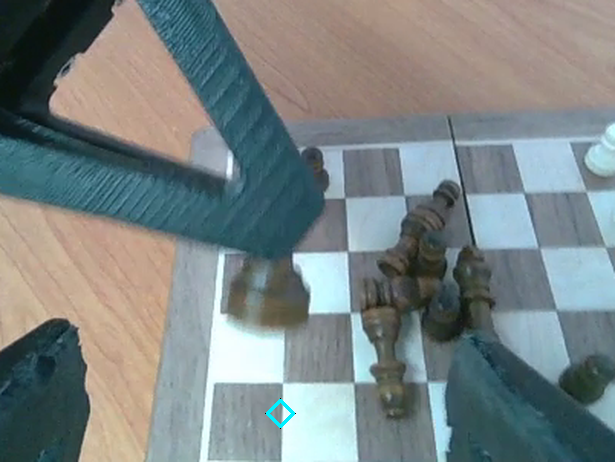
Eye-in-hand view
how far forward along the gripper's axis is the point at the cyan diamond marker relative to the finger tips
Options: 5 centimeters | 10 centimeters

10 centimeters

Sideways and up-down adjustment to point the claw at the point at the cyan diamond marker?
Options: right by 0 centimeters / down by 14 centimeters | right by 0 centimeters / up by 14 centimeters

right by 0 centimeters / down by 14 centimeters

